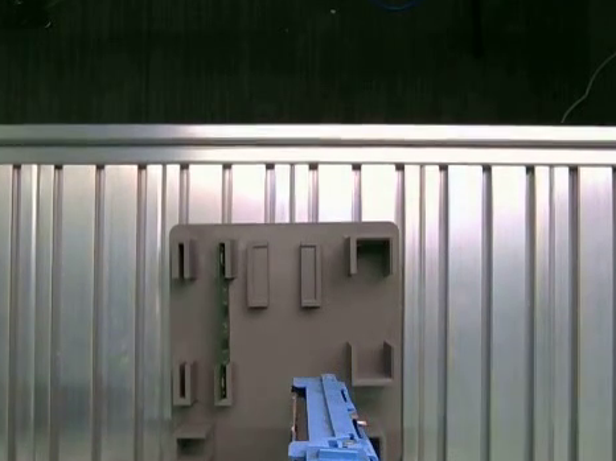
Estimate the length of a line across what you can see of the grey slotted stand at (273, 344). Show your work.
Physical span ≈ 20.4 cm
Endpoints: (172, 345), (401, 344)
Apparent span = √((401 − 172)² + (345 − 344)²) = 229 px
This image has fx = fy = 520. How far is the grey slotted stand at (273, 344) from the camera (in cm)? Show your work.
Depth = focal length × physical span / apparent span = 520 × 20.4 / 229 = 46.3 cm
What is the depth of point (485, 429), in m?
0.476
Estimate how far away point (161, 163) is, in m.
0.481
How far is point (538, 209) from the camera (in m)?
0.477
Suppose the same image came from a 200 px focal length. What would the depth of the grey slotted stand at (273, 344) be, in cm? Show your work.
Depth = focal length × physical span / apparent span = 200 × 20.4 / 229 = 17.8 cm
